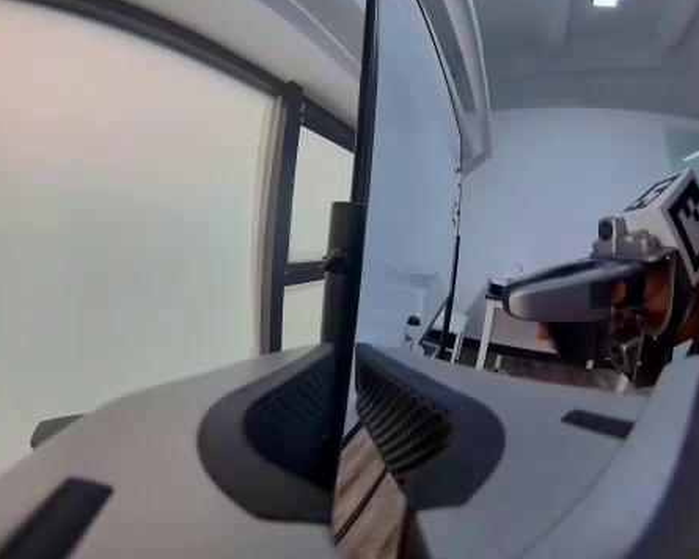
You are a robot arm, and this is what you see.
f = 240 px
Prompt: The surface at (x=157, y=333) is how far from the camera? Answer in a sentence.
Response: The surface at (x=157, y=333) sits about 745 millimeters away.

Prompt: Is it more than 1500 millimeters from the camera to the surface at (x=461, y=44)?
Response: no

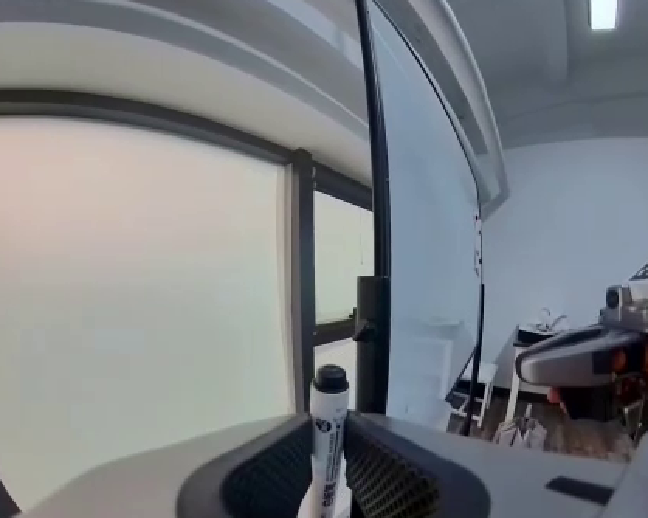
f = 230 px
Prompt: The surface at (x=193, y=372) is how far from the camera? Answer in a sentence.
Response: The surface at (x=193, y=372) sits about 766 millimeters away.

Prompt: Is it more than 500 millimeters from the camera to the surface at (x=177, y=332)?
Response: yes

